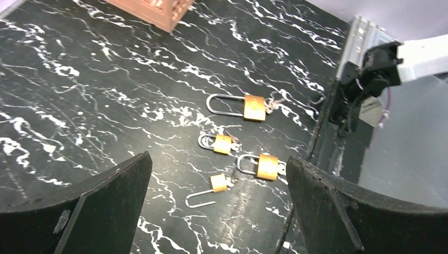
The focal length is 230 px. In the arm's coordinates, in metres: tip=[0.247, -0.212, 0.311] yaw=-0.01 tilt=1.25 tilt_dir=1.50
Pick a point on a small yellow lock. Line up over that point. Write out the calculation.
Small yellow lock: at (254, 114)
Going straight down, the gripper lands at: (185, 195)
Error right in the image ≈ 0.135 m
Error up in the image ≈ 0.170 m
Image right, in the arm's axes = (cos(yaw), sin(yaw)) = (cos(-0.01), sin(-0.01)) = (1.000, -0.010)
Image up, in the arm's axes = (-sin(yaw), cos(yaw)) = (0.010, 1.000)
Move = error right × image right + error up × image up = 0.135 × (1.000, -0.010) + 0.170 × (0.010, 1.000) = (0.137, 0.169) m
Goal = tip + move = (0.247, -0.212) + (0.137, 0.169) = (0.384, -0.043) m
Length of the move = √(0.137² + 0.169²) = 0.218 m
Lined up before moving (within 0.02 m)? 0.218 ≥ 0.02, so no
